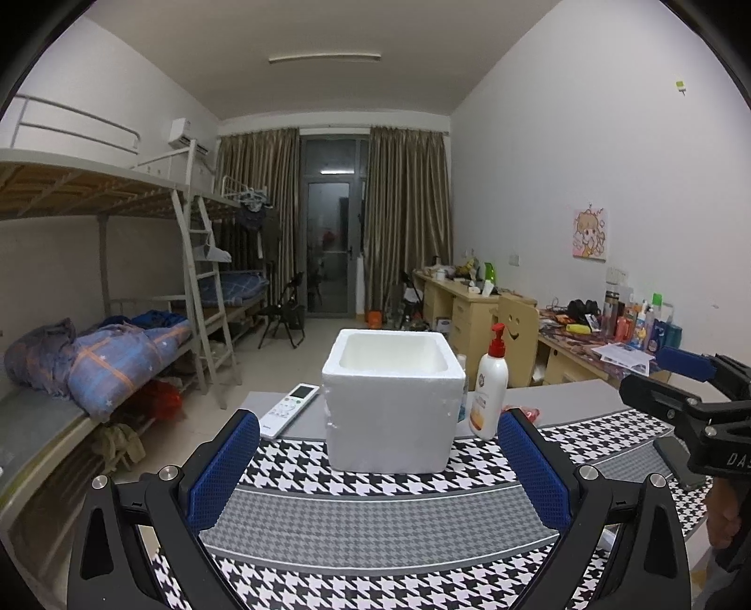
The physical width of the white foam box seen at [392, 386] comes out to 17 centimeters.
The depth at the white remote is 54 centimeters.
The estimated depth of the white foam box seen at [392, 386] from the camera is 33 centimeters.
